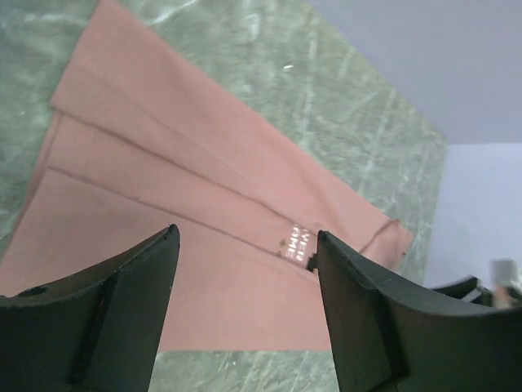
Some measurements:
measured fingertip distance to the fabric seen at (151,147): 16 centimeters
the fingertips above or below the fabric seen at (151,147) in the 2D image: below
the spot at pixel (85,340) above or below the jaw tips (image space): below
